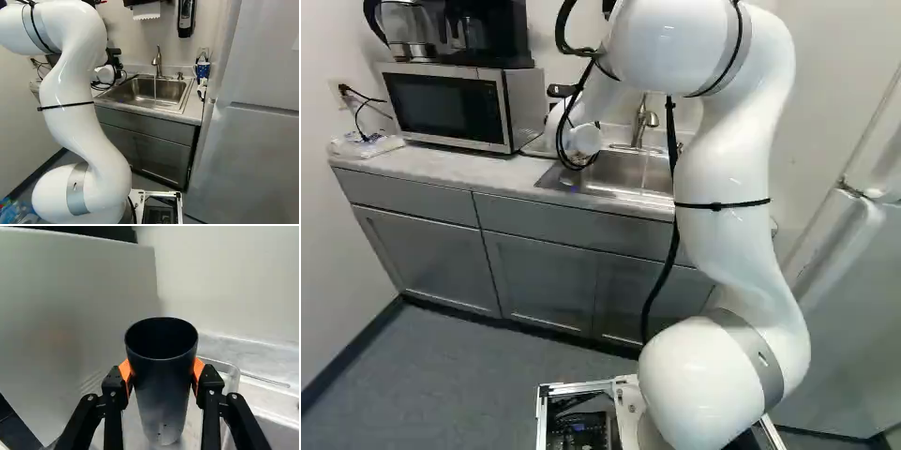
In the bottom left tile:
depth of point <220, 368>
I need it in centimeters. ~34.9 cm
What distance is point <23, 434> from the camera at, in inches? ~7.6 in
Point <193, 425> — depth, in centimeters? ~22.9 cm
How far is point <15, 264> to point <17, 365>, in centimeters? ~11.6 cm
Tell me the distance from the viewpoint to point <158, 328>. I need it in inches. ~6.2 in
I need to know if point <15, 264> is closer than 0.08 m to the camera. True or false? False
